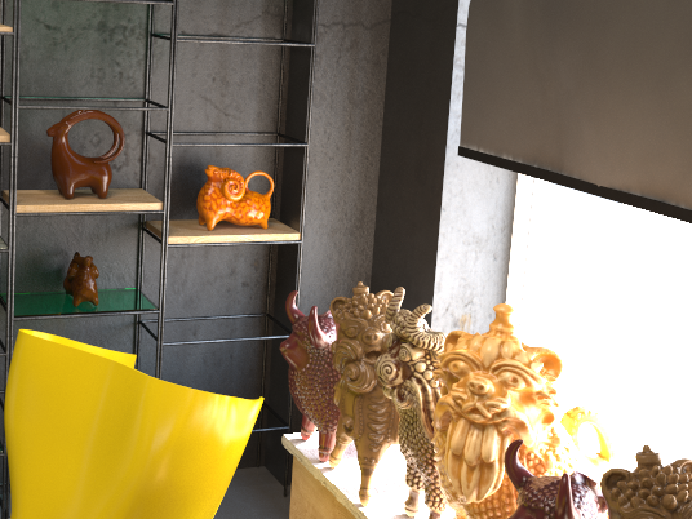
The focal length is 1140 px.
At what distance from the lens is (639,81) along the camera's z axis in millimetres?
2836

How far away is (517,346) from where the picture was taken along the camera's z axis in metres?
2.33

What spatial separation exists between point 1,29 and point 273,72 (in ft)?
3.43

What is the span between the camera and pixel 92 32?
12.1 ft

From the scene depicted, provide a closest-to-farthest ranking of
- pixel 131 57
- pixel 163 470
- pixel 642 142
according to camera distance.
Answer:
pixel 163 470
pixel 642 142
pixel 131 57

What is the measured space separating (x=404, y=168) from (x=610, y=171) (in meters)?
1.07

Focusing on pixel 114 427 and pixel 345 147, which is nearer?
pixel 114 427

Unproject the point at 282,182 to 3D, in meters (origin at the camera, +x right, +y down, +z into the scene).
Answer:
(-0.23, -0.28, 4.14)

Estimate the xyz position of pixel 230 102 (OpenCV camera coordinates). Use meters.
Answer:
(-0.41, -0.55, 3.98)

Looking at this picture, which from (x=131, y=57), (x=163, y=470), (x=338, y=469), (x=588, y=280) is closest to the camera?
(x=163, y=470)

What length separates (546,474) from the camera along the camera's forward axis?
237 cm

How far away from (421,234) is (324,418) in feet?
3.11

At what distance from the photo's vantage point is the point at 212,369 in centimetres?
420

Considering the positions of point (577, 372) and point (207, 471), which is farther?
point (577, 372)

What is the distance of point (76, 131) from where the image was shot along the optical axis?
12.3 ft

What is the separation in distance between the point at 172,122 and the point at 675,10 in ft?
5.28

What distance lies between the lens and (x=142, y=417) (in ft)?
8.55

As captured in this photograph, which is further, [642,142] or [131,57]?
[131,57]

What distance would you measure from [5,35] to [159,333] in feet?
3.60

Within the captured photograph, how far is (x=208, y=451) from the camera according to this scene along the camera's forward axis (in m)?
2.67

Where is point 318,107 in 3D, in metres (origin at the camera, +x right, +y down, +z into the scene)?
(-0.10, -0.53, 3.93)

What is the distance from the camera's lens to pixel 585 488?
219cm

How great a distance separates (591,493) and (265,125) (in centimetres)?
219
